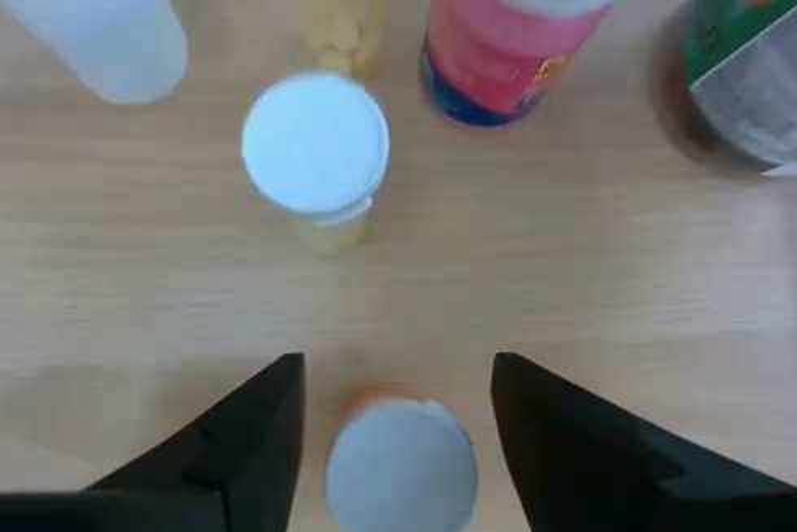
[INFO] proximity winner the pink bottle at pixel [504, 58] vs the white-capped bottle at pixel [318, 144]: the white-capped bottle
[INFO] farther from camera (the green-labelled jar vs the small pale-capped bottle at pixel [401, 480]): the green-labelled jar
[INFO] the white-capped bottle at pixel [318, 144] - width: 2.6 centimeters
